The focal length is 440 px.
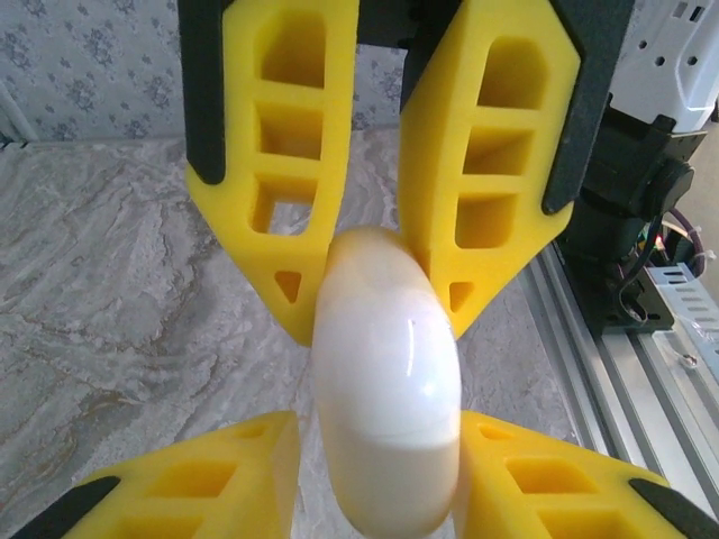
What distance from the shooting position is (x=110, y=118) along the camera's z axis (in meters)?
0.68

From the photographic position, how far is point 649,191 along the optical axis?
309 mm

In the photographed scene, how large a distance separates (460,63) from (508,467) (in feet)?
0.20

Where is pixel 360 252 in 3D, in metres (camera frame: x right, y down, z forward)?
(0.001, -0.003, 0.079)

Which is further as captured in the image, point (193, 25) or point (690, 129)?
point (690, 129)

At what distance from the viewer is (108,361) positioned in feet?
1.19

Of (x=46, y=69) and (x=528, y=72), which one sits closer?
(x=528, y=72)

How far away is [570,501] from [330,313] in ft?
0.13

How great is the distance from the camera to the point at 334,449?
6.2 cm

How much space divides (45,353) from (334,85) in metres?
0.41

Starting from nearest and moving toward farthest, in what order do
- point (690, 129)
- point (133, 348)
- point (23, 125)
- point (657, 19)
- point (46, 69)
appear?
1. point (657, 19)
2. point (690, 129)
3. point (133, 348)
4. point (46, 69)
5. point (23, 125)

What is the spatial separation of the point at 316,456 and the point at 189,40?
291mm

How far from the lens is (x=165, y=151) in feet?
1.91

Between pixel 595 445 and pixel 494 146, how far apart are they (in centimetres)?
30.4

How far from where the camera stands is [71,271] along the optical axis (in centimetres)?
43.5

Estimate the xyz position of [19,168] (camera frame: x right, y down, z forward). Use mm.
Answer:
(-438, -131, 565)

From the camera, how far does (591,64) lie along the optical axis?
0.217ft

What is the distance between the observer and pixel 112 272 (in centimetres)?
43.2

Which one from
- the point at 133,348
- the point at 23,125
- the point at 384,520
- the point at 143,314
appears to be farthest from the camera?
the point at 23,125

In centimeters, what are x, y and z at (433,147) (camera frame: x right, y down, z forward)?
(1.3, -2.1, 7.6)

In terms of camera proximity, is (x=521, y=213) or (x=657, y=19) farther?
(x=657, y=19)

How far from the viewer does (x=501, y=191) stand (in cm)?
7.4

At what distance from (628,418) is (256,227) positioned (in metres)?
0.34
